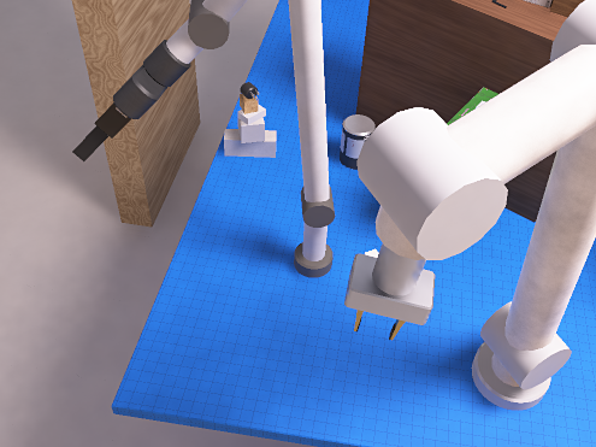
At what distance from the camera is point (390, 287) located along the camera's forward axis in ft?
2.42

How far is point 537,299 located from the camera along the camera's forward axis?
3.156 feet

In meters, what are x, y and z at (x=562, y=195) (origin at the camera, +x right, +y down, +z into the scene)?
(0.325, -0.034, 0.805)

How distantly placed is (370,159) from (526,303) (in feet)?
1.52

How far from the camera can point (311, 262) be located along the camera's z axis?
52.40 inches

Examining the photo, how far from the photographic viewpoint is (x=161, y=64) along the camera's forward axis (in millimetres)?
1020

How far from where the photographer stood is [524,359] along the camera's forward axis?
3.503ft

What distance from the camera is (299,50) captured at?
98.4 cm

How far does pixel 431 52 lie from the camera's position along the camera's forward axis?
1.38m

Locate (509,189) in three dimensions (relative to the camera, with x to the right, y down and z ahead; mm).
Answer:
(470, -75, 1463)

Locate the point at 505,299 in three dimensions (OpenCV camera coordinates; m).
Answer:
(0.415, 0.152, 1.325)

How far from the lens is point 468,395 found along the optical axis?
117.7cm

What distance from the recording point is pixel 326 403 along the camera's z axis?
1163 millimetres
